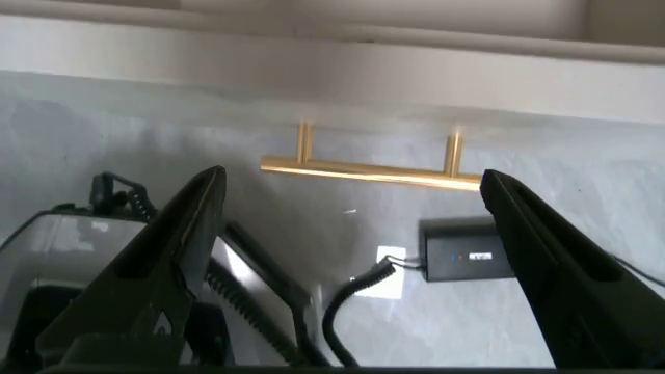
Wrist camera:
> Report the depth value at point [255, 278]. (Unit: centimetres) Just the number.
37.3
> Work out how far point [207, 156] is from the camera's viewpoint. (Unit: centimetres) Just the number.
70.1
> Compute the norm of the vector from point [207, 156] to point [255, 278]. (Unit: centimetres) Just the number.
40.5
